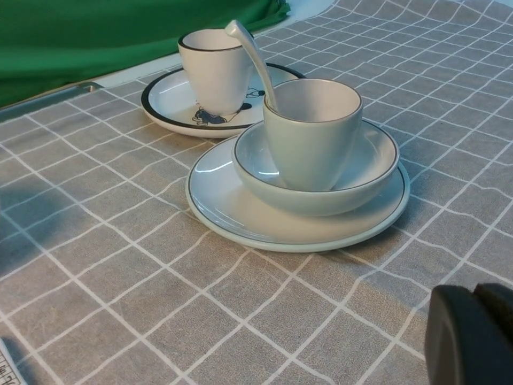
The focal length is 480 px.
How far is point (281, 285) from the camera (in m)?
0.324
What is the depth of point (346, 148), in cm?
35.9
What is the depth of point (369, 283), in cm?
31.5
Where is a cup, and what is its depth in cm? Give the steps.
Location: (312, 131)
Endpoints: (266, 134), (358, 134)
Size in the image = 358 - 266 = 92 px
True size: about 6.7 cm
Depth = focal length * true size / size in the image = 480 * 6.7 / 92 = 35.0 cm
